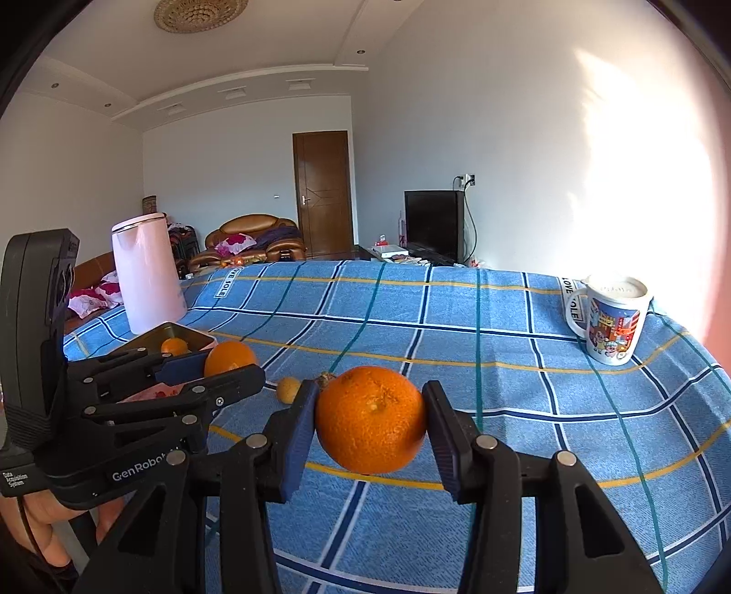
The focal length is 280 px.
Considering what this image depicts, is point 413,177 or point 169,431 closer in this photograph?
point 169,431

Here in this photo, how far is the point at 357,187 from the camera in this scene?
13.520 feet

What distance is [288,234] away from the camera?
3.52 metres

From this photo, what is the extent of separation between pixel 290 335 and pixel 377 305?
13.4cm

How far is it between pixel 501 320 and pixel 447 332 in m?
0.08

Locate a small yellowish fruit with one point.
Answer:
[288, 389]

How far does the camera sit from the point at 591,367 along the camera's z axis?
257 millimetres

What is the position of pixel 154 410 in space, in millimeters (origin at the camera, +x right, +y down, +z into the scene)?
(-95, 43, 92)

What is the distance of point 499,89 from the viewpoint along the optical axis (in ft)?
3.31

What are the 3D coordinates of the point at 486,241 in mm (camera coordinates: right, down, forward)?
(700, -431, 1524)

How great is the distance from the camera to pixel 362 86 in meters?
2.97

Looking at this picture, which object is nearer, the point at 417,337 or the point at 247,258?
the point at 417,337

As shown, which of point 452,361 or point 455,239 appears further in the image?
point 455,239

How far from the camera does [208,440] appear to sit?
200mm

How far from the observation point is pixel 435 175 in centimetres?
191.3

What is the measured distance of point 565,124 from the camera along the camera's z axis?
74.2cm

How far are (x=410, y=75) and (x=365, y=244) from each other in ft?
8.76

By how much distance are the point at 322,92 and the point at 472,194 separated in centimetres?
351.1
